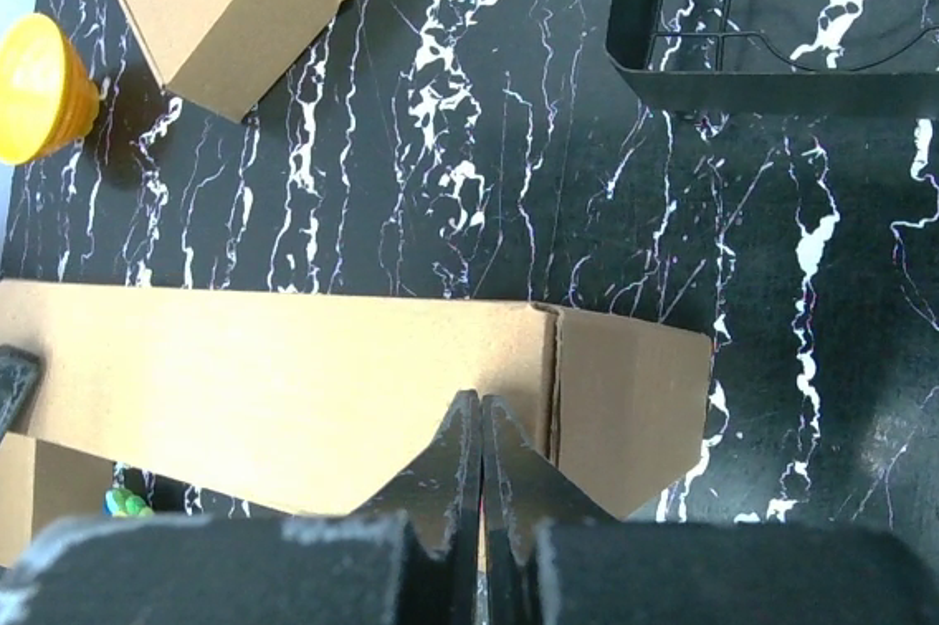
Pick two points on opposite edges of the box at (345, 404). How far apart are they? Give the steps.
Real size ~ 26.9 cm
Endpoints: (38, 391), (703, 421)
Size in the image = sqrt((703 - 38)**2 + (421 - 391)**2) = 666 px
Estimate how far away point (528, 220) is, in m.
0.354
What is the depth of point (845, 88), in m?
0.235
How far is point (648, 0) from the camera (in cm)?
29.4
